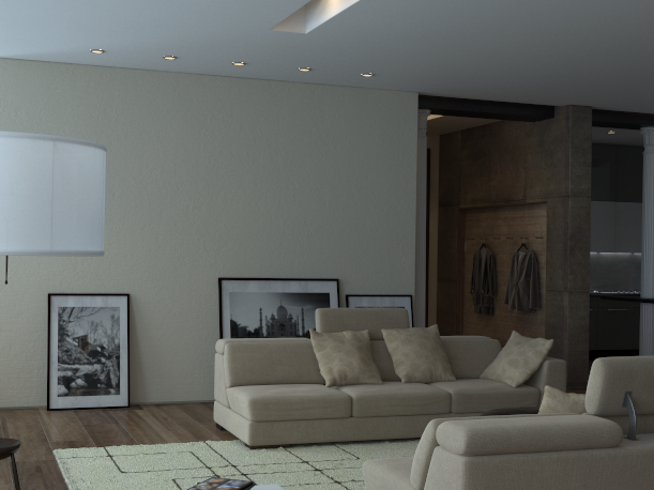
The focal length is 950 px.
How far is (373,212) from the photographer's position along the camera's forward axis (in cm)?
925

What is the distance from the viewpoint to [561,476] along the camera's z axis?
12.8 feet

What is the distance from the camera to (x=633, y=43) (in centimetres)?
716

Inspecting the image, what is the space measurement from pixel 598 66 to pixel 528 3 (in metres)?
2.22

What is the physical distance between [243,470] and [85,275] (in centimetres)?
305

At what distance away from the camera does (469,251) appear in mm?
12201

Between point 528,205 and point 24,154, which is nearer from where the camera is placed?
point 24,154

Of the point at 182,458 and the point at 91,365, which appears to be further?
the point at 91,365

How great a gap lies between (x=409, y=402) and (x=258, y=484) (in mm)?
1710

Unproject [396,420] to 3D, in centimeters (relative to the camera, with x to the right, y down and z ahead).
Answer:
(50, 127, 690)

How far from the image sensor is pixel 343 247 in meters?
9.13

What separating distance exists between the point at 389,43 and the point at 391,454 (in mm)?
3066

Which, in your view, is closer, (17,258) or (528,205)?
(17,258)

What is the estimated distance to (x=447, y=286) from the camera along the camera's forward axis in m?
12.5

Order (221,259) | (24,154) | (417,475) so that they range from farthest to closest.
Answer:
(221,259) → (417,475) → (24,154)

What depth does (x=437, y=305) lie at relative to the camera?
12757 mm

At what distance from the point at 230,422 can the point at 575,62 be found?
4.05 m

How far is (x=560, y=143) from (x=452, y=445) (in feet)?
22.8

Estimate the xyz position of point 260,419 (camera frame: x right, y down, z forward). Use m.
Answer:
(-0.46, 1.20, 6.53)

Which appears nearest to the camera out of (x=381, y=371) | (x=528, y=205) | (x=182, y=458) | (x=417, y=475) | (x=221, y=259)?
(x=417, y=475)

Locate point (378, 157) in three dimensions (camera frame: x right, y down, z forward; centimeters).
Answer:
(50, -85, 927)

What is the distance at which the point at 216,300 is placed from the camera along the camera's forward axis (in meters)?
8.68

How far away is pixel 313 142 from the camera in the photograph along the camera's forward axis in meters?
9.02
